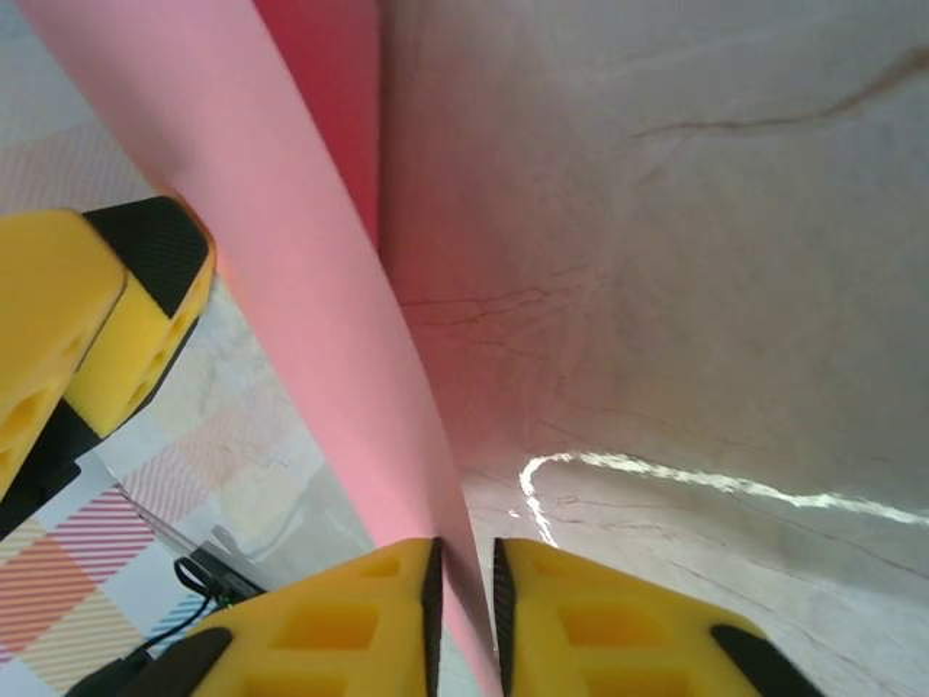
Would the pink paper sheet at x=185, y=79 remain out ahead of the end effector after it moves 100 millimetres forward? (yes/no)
no
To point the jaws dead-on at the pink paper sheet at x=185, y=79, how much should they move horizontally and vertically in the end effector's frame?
left 53 millimetres / up 71 millimetres
